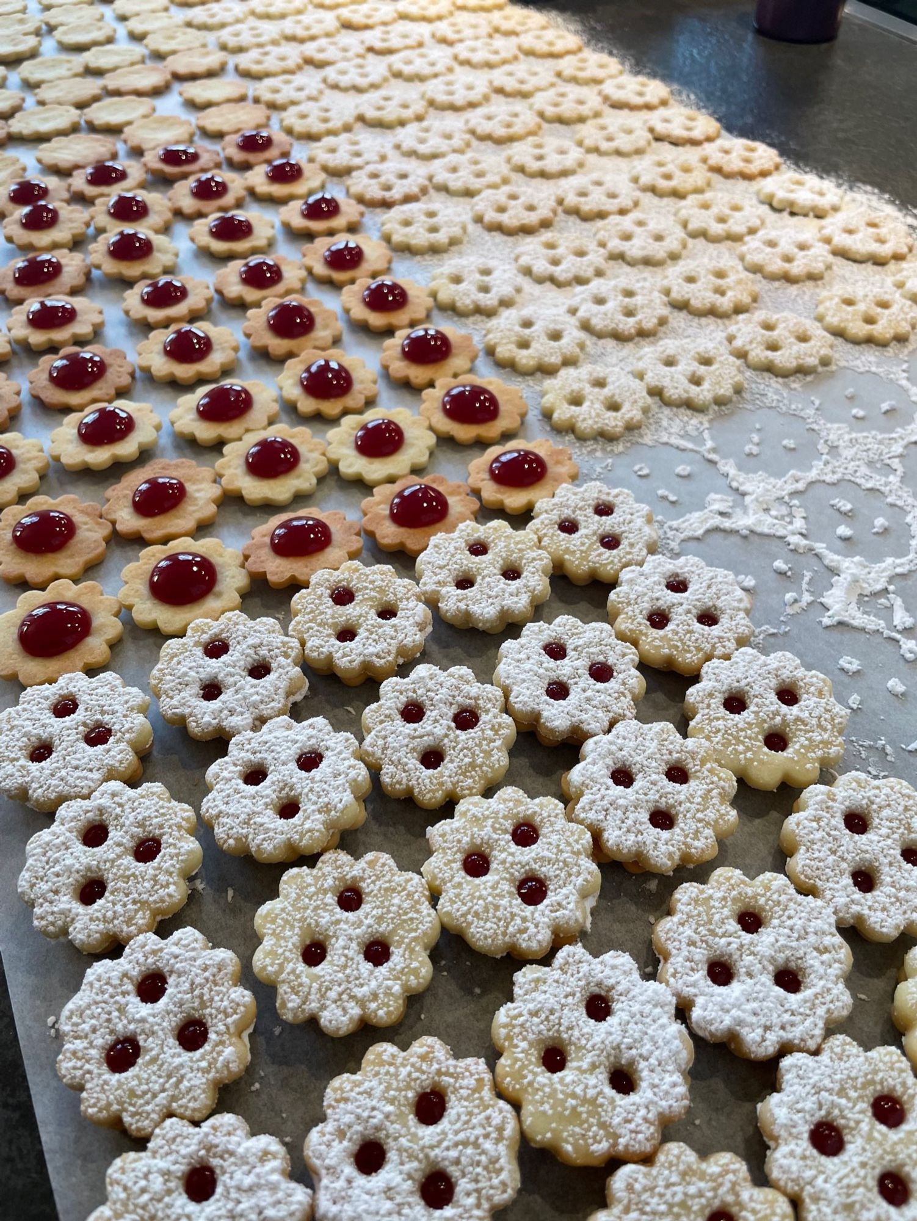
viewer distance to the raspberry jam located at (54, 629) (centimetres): 38
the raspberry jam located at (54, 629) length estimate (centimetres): 2
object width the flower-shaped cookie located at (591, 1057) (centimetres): 4
